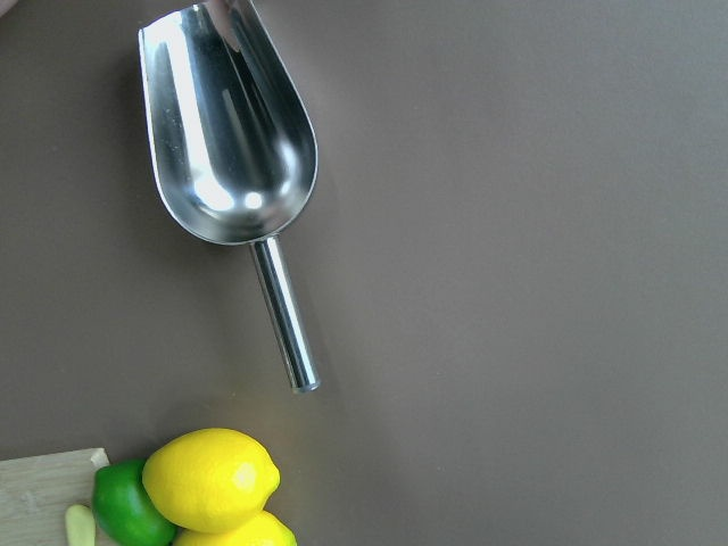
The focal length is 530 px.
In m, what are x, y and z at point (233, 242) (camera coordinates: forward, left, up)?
(0.306, 0.077, 0.017)

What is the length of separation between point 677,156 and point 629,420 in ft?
0.603

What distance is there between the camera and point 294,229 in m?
0.351

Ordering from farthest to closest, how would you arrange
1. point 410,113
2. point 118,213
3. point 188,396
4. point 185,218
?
1. point 188,396
2. point 118,213
3. point 410,113
4. point 185,218

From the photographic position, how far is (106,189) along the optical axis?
0.351 meters

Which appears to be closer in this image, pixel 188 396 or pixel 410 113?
pixel 410 113

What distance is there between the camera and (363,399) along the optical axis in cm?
38.0

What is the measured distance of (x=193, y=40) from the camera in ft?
1.022

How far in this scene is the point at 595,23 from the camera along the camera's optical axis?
0.310m

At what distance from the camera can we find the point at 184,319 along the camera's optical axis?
1.220 ft

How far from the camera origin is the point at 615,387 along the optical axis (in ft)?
1.205

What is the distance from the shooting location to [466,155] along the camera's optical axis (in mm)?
333

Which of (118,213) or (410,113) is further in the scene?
(118,213)

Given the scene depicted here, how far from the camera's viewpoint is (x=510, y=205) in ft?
1.115

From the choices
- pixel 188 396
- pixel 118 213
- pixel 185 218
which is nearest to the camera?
pixel 185 218

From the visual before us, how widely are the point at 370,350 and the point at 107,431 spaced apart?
0.692ft

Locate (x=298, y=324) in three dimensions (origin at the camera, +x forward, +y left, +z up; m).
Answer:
(0.317, 0.040, -0.032)

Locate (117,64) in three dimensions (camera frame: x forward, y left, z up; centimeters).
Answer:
(33.1, 15.6, 13.1)

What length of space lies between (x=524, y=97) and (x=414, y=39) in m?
0.076

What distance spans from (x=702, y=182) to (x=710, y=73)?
6.5 cm

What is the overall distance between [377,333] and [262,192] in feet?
0.407

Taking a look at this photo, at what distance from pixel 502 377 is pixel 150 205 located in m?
0.268

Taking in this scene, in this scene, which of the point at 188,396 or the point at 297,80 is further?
the point at 188,396
